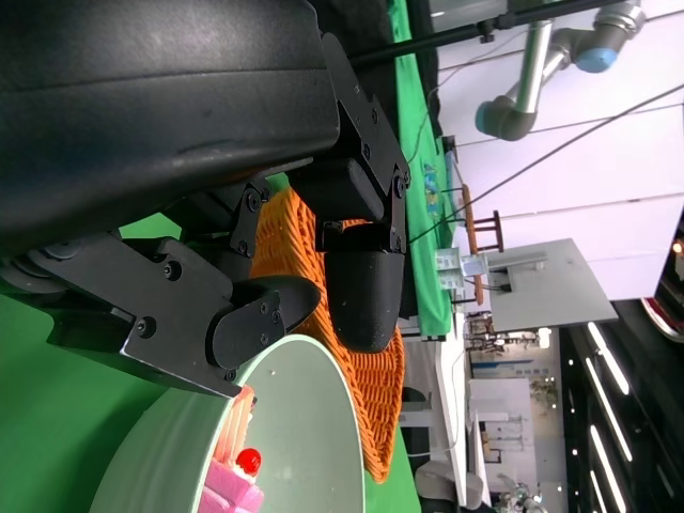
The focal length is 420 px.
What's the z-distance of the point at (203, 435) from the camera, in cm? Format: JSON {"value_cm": 17.4}
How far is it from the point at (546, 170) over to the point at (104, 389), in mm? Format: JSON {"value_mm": 2008}
